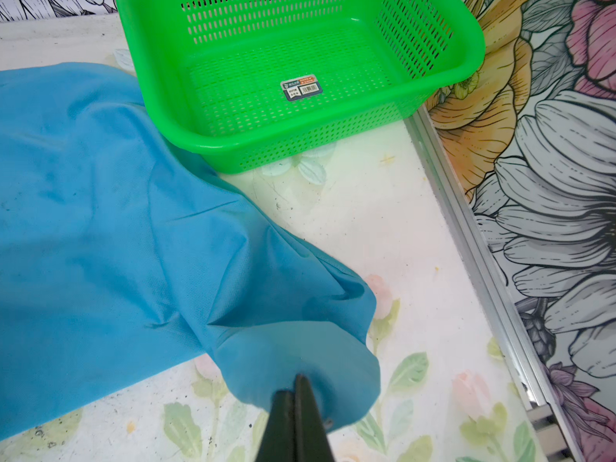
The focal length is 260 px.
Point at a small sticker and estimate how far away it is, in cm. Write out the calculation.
Location: (305, 87)
Edge pixels: (283, 92), (319, 83)
Apparent size = sqrt((319 - 283)^2 + (92 - 83)^2) = 37 px
Real size: about 5.4 cm
Depth = focal length * real size / apparent size = 260 * 5.4 / 37 = 37.9 cm
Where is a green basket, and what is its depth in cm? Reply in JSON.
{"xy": [221, 53], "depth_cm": 37.9}
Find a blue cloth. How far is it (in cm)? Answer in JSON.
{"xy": [108, 265], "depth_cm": 27.0}
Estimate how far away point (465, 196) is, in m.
0.401
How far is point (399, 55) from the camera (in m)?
0.388
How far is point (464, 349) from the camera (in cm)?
28.3
